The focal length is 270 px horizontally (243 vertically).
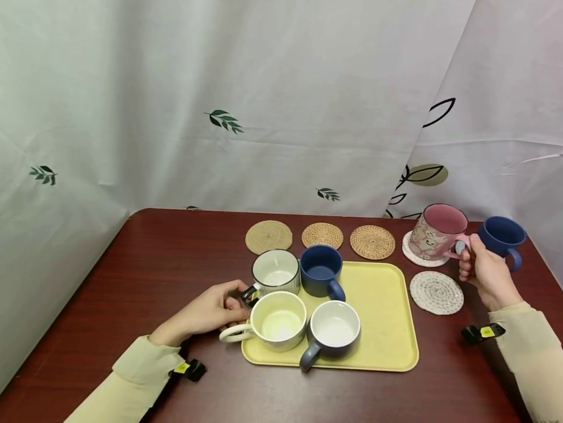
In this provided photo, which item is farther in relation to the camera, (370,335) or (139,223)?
(139,223)

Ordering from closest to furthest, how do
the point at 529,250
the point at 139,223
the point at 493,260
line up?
1. the point at 493,260
2. the point at 529,250
3. the point at 139,223

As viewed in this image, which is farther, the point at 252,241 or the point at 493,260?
the point at 252,241

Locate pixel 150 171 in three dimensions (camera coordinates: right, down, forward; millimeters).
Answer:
(-277, -96, 622)

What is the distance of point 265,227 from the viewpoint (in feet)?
2.172

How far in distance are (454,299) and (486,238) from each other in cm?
15.2

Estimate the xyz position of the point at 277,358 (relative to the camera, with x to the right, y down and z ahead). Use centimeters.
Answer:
(-0.6, 27.9, 46.6)

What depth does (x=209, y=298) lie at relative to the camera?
48.2 cm

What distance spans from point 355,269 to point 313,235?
0.135 m

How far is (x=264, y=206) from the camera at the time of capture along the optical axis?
2.263 feet

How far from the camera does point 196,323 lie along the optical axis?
452mm

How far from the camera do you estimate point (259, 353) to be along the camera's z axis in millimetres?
472

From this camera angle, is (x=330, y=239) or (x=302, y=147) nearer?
(x=302, y=147)

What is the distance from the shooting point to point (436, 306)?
1.609 ft

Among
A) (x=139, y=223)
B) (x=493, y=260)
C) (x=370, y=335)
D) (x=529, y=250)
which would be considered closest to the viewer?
(x=493, y=260)

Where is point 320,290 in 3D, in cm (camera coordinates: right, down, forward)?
(7.7, 17.3, 53.2)

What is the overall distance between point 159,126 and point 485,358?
2.396ft

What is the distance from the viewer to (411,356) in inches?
17.10

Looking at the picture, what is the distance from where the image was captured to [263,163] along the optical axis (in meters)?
0.570

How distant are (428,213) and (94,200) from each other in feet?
2.228

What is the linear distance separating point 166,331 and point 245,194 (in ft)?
1.118

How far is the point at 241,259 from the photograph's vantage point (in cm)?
60.7

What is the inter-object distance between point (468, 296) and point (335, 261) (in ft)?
0.920
